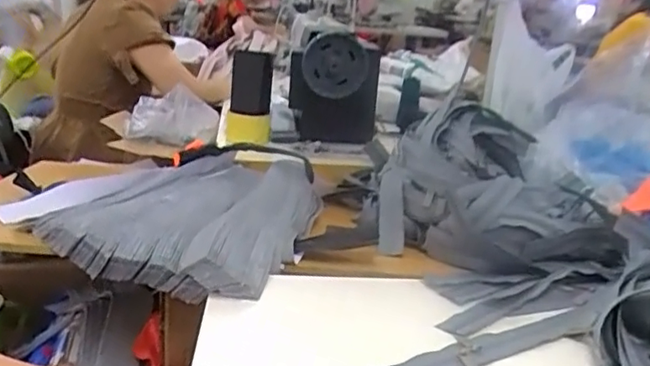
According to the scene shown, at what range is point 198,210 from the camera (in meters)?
0.708

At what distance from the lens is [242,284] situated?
1.844 feet

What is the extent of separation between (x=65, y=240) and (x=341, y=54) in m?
0.542

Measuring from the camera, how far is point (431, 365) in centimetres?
49.2

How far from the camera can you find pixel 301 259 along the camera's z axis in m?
0.649

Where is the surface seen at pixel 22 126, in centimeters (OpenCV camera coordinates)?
(-103.2, -19.3, 198.4)

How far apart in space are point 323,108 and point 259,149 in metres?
0.210

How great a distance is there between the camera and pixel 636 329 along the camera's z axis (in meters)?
0.548

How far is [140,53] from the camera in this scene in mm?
1314

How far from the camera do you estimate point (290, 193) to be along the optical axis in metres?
0.778

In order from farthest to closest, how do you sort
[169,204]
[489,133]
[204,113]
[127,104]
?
[127,104]
[204,113]
[489,133]
[169,204]

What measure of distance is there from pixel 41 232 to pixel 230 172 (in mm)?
298

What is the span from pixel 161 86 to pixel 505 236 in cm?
85.7

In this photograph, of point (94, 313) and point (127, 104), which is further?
point (127, 104)

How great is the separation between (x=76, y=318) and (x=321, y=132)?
0.524 m

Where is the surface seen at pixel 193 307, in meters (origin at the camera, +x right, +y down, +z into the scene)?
(-0.139, 0.132, 0.614)

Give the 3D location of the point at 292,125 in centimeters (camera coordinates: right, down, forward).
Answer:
(-6.2, -11.1, 112.1)

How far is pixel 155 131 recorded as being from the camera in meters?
1.128

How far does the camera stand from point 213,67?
1918 millimetres

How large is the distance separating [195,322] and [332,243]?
175mm

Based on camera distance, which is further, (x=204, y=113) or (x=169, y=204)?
(x=204, y=113)

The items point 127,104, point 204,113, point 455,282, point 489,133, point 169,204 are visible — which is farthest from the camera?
point 127,104

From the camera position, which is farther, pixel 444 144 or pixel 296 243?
pixel 444 144
